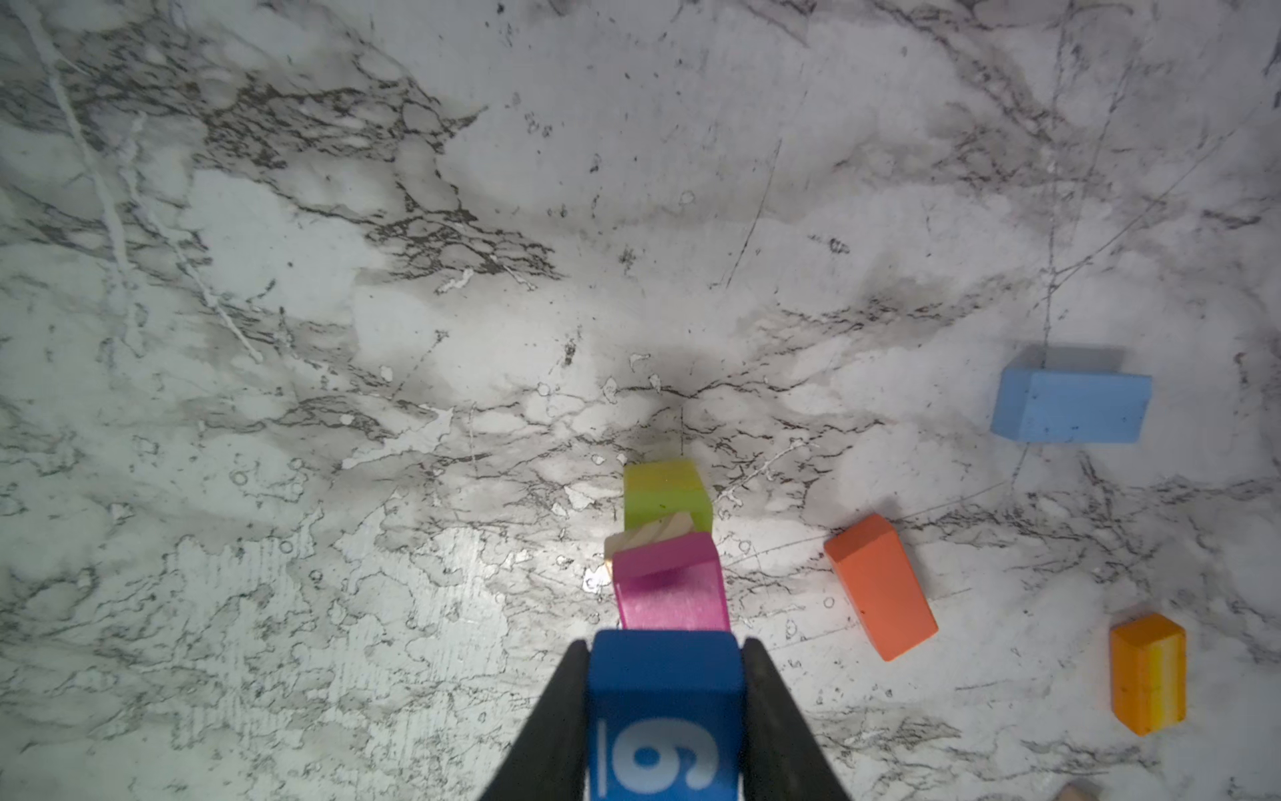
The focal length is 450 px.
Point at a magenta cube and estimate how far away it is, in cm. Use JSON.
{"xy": [669, 585], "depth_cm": 12.1}
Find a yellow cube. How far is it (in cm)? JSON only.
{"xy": [1149, 643], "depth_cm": 23.0}
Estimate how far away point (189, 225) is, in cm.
15.6
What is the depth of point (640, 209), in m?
0.170
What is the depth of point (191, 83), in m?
0.147
